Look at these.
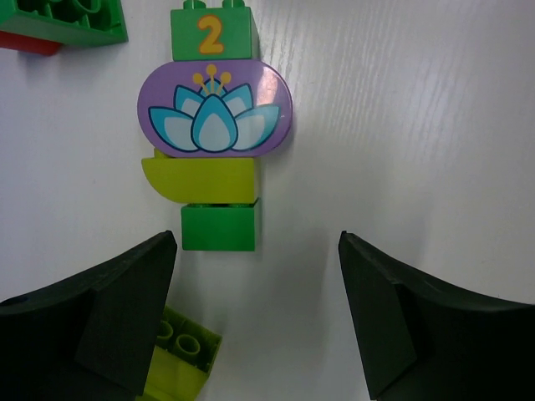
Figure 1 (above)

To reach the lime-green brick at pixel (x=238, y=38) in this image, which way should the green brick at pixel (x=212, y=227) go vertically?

up

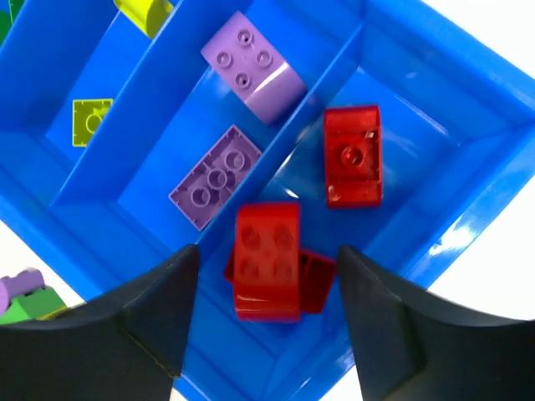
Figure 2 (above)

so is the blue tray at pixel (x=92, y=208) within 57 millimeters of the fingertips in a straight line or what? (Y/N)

N

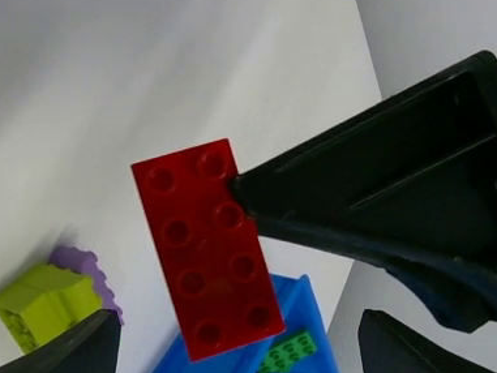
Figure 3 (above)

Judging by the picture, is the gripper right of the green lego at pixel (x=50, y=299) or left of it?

right

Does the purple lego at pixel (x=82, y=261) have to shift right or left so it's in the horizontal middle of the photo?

right

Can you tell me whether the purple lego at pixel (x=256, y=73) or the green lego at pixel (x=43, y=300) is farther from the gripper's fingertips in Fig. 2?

green lego

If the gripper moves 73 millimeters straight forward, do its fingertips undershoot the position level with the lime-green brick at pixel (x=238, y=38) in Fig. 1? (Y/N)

N

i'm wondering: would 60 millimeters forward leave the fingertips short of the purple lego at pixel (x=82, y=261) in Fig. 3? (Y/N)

Y

